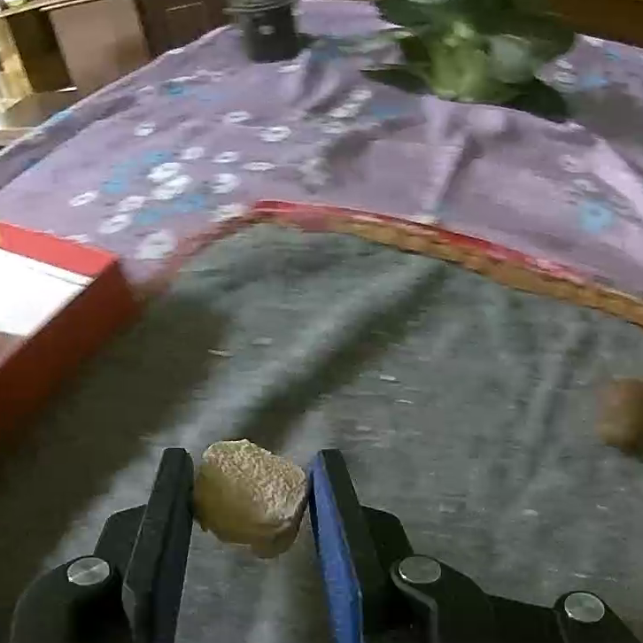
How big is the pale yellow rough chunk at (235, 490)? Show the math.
Physical size ≈ 2.4 cm
Endpoints: (197, 473), (300, 520)
Size in pixels = √((300 - 197)² + (520 - 473)²) = 113 px
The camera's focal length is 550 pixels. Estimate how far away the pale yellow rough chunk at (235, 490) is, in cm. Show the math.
Distance = focal length × physical size / size in pixels = 550 × 2.4 / 113 = 11.7 cm
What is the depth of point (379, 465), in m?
0.19
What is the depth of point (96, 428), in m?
0.22
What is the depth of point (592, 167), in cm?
29.5
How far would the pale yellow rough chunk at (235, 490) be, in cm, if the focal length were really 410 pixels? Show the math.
Distance = focal length × physical size / size in pixels = 410 × 2.4 / 113 = 8.7 cm
